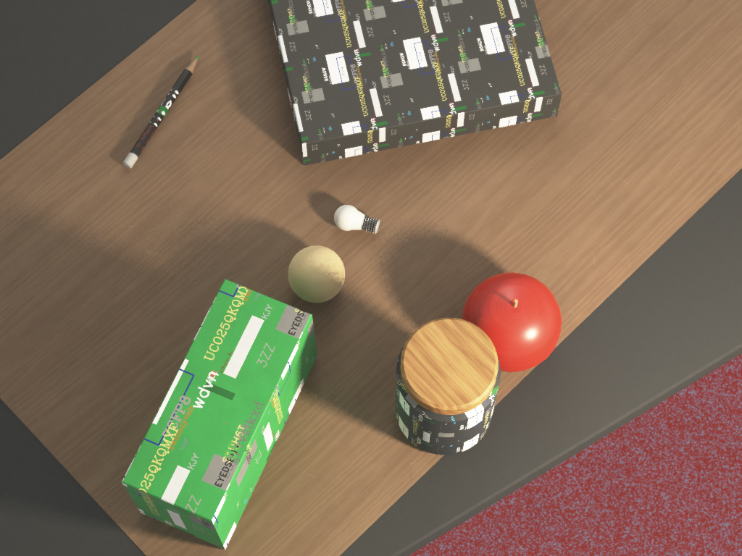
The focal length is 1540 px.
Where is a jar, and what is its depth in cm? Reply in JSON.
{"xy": [446, 386], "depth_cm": 102.9}
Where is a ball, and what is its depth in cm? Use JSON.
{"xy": [316, 274], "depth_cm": 113.5}
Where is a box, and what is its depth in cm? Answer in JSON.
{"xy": [222, 414], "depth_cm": 104.4}
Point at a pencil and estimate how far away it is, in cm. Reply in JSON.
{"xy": [159, 115], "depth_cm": 122.2}
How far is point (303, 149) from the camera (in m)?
1.19
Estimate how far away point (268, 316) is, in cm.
107.0
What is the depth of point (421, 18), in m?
1.22
